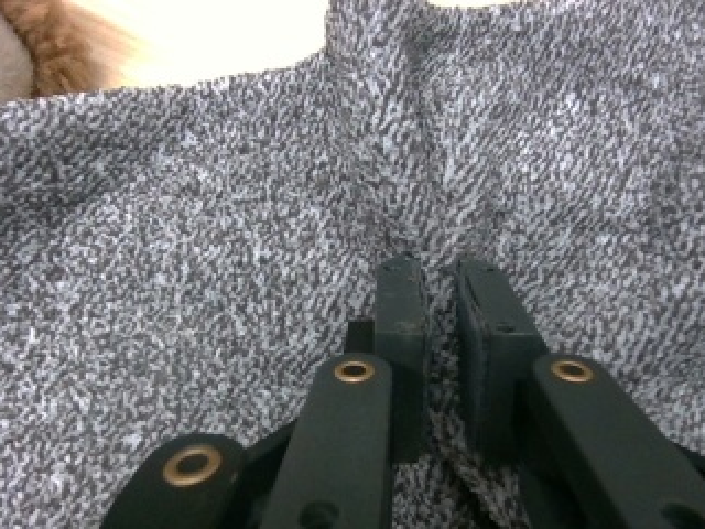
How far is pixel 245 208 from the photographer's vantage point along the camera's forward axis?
139 millimetres

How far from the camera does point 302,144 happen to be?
0.149 m

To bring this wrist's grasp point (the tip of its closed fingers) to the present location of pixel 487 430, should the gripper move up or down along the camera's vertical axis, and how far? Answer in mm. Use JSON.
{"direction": "down", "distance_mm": 22}

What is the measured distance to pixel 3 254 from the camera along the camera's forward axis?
0.461 ft

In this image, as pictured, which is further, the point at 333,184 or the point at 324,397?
the point at 333,184

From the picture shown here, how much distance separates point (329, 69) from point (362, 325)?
97mm

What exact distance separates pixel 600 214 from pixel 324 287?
0.084 m

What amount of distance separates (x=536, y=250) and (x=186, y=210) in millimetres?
98

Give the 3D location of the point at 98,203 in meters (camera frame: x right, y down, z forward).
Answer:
(-0.075, -0.018, 0.148)

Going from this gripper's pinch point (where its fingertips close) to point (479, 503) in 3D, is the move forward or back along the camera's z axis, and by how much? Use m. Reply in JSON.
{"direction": "back", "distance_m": 0.018}

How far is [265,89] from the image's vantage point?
158mm

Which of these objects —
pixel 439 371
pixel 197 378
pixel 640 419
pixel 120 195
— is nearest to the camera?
pixel 640 419

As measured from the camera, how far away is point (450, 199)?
12.6 centimetres

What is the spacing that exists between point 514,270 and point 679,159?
0.067 m

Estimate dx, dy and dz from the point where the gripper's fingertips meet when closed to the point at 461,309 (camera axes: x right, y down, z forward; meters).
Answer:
(0.003, 0.002, -0.020)

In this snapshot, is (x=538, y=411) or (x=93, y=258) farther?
(x=93, y=258)

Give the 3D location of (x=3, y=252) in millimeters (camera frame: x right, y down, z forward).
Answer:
(-96, -3, 140)

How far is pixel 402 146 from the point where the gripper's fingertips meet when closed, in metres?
0.039

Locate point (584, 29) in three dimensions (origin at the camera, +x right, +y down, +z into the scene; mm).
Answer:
(73, -74, 144)

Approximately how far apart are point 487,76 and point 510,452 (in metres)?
0.116

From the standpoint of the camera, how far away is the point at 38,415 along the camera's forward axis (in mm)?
122

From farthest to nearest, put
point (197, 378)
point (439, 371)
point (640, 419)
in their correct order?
point (197, 378), point (439, 371), point (640, 419)

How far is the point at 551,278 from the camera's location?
120 mm

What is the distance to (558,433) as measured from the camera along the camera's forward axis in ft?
0.197

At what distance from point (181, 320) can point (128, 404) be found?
23 millimetres

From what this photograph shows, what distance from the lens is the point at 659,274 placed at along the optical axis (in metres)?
0.122

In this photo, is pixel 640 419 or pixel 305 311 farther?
pixel 305 311
